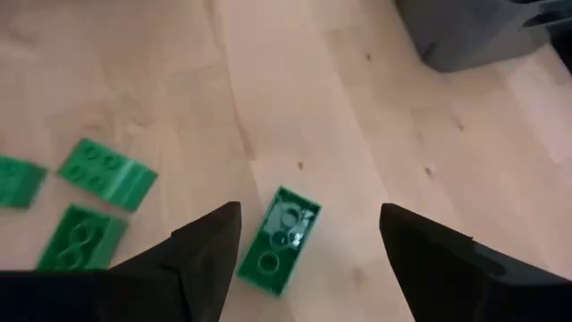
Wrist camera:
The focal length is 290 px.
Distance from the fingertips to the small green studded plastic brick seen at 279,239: nine centimetres.
